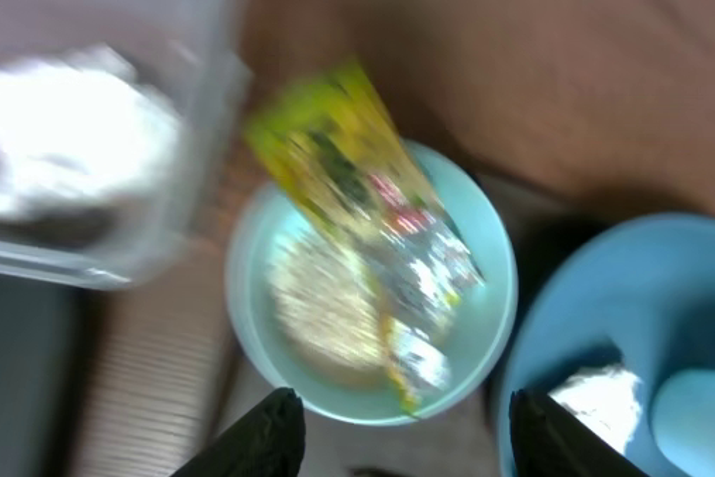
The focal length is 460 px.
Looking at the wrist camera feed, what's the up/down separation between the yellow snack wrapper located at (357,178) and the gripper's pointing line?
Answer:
Move 0.6 inches up.
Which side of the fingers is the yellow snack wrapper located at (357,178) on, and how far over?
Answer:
Approximately 0.7 inches left.
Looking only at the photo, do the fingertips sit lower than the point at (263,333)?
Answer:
Yes.
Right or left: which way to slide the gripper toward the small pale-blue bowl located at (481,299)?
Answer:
Right!
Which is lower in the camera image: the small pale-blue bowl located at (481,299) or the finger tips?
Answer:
In the camera image, the finger tips appear lower than the small pale-blue bowl located at (481,299).
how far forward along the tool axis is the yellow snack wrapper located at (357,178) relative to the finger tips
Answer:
About 4.3 inches, forward only.
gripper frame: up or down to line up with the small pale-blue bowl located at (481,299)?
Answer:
It's down in the gripper's frame.
